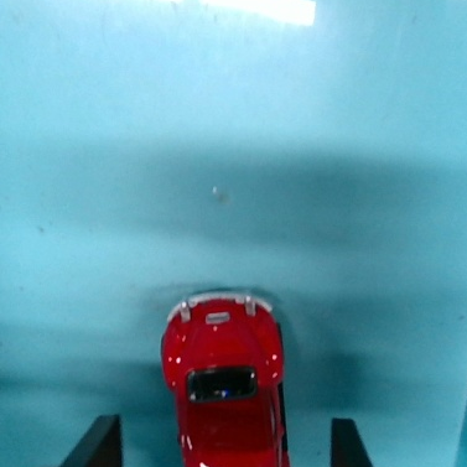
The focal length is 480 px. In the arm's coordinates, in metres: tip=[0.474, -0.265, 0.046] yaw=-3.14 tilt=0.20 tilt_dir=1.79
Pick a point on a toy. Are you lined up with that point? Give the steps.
Toy: at (228, 419)
Where the gripper would land: (229, 416)
Offset right in the image ≈ 0.000 m
Offset up in the image ≈ -0.001 m
Image right, in the arm's axes = (cos(yaw), sin(yaw)) = (cos(-3.14), sin(-3.14)) = (-1.000, -0.002)
Image up, in the arm's axes = (-sin(yaw), cos(yaw)) = (0.002, -1.000)
Move = offset right × image right + offset up × image up = 0.000 × (-1.000, -0.002) + (-0.001) × (0.002, -1.000) = (0.000, 0.001) m
New position = tip + move = (0.474, -0.265) + (0.000, 0.001) = (0.474, -0.264) m
Distance to move = √(0.000² + 0.001²) = 0.001 m
Lined up (within 0.02 m)? 0.001 < 0.02, so yes
